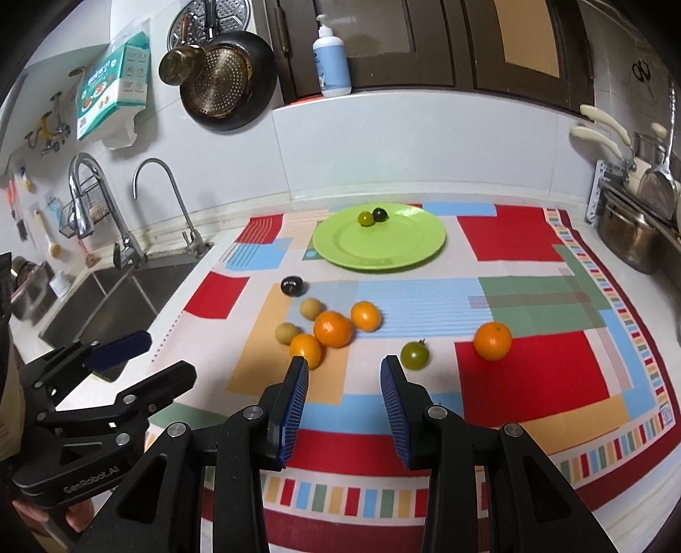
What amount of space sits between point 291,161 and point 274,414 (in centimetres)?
51.6

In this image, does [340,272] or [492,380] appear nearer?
[492,380]

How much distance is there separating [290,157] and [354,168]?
5.24 inches

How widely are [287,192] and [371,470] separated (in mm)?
527

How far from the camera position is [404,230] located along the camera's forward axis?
1.443ft

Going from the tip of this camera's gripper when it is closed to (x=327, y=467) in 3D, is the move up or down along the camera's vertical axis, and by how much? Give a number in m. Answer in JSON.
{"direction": "down", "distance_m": 0.108}

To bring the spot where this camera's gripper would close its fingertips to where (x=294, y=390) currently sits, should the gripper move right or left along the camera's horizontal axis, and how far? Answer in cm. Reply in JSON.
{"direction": "left", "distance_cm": 2.0}

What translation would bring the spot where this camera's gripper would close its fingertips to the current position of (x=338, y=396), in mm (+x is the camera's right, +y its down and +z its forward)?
(-7, 61, 104)

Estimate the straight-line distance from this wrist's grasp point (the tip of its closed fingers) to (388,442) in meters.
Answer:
0.12

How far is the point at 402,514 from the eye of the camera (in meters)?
0.14

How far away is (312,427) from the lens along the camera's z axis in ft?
0.69

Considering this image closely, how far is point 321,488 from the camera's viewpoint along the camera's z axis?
0.17 meters

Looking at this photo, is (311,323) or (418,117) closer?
(311,323)

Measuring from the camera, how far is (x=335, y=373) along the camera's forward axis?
0.832 ft

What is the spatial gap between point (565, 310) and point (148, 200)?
953 mm

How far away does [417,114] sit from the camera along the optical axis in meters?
0.39

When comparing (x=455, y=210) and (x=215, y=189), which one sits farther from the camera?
(x=215, y=189)

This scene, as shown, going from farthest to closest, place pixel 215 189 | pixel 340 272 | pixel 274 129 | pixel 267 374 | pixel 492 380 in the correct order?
pixel 215 189 → pixel 274 129 → pixel 340 272 → pixel 267 374 → pixel 492 380

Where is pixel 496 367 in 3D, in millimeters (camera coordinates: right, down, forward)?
(154, 76, 225)

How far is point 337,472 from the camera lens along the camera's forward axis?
0.583 feet

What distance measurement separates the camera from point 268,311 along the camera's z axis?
1.110ft

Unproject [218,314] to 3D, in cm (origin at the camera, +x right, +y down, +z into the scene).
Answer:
(-18.3, 3.1, 34.8)

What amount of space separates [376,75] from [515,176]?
35.4 cm

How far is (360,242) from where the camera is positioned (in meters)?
0.43

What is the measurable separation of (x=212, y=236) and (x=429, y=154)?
52.6cm

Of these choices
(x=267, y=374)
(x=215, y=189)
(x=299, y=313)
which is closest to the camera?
(x=267, y=374)

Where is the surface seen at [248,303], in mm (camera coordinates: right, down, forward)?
(-137, 15, 357)
